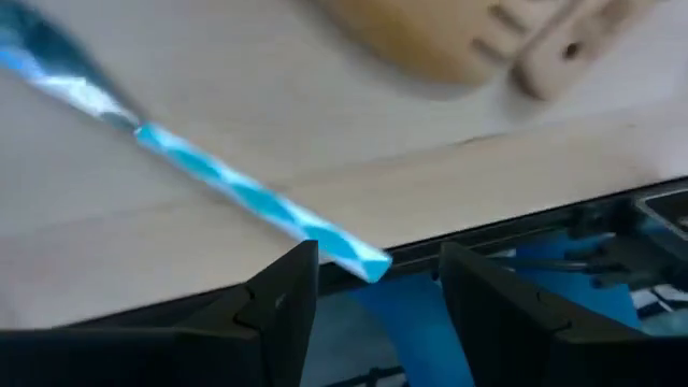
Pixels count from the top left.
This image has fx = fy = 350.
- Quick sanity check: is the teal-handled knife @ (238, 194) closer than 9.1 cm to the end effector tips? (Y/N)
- Y
